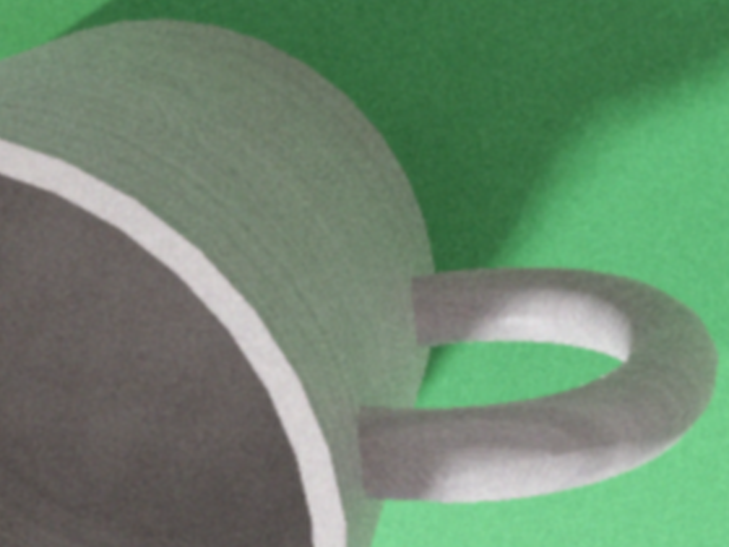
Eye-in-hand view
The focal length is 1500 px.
**distance from camera to the mug at [55, 444]? Reply in plain English.**
Somewhere near 24.3 centimetres.

**In this picture, how far from the camera is the spot at pixel [235, 181]? Reply in plain English.**
About 16.0 centimetres from the camera.

**From the camera, how far is the spot at pixel [386, 308]? Reply in plain English.**
Looks like 18.4 centimetres.

**Is the spot at pixel [16, 496] nearer than 17 centimetres to the camera or not? Reply YES or NO.**
NO

